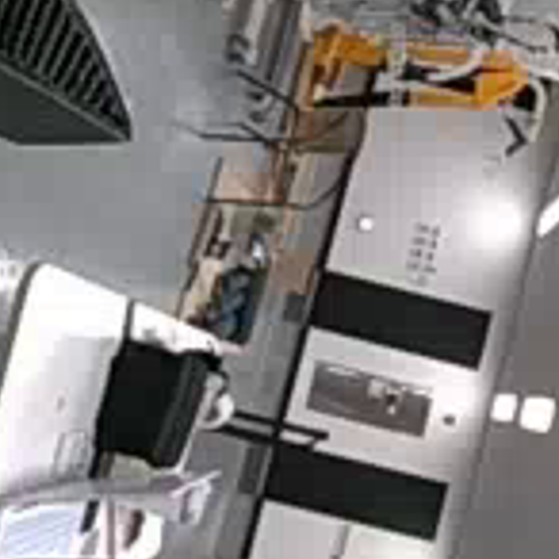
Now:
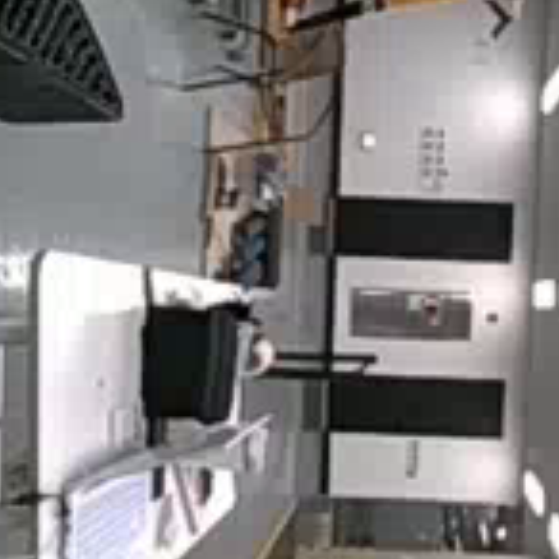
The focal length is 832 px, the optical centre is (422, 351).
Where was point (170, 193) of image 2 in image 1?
[164, 230]
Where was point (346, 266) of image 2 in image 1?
[317, 338]
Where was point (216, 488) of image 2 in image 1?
[144, 533]
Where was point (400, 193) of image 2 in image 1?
[385, 279]
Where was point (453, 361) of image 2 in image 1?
[402, 454]
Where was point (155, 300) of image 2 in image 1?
[132, 334]
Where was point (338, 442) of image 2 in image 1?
[270, 511]
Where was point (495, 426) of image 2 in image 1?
[430, 527]
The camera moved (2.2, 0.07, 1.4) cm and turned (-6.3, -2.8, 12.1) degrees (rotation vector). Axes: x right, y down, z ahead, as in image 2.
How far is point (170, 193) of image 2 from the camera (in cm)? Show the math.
Match in image 1: (164, 230)
Lens distortion: small
Corrected for the turn = (164, 230) rotated by (6.3, 2.8, -12.1) degrees = (174, 191)
Shift in x = 174 - 170 = 4 px, too small to triangulate
Depth ~ 391.6 cm
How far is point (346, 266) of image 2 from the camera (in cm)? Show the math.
Match in image 1: (317, 338)
Lens distortion: small
Corrected for the turn = (317, 338) rotated by (6.3, 2.8, -12.1) degrees = (347, 265)
Shift in x = 347 - 346 = 1 px, too small to triangulate
Depth ~ 874.5 cm
